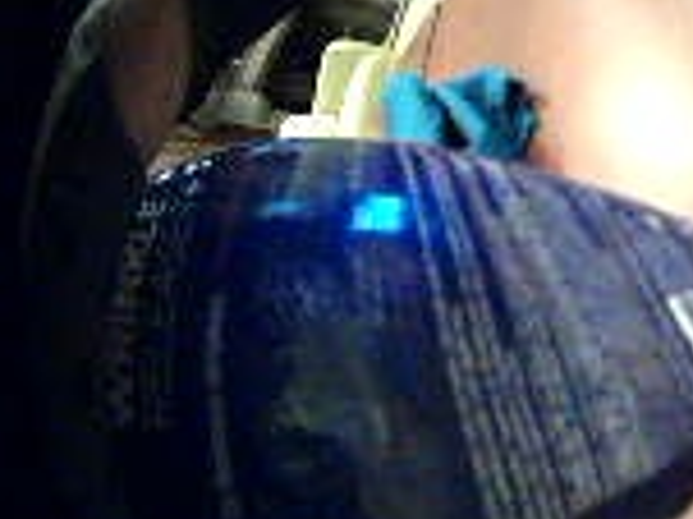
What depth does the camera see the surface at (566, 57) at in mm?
214 mm
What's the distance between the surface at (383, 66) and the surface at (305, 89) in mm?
2347 mm
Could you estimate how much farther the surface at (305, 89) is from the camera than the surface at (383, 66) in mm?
2116 mm
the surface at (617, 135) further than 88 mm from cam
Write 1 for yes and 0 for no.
1
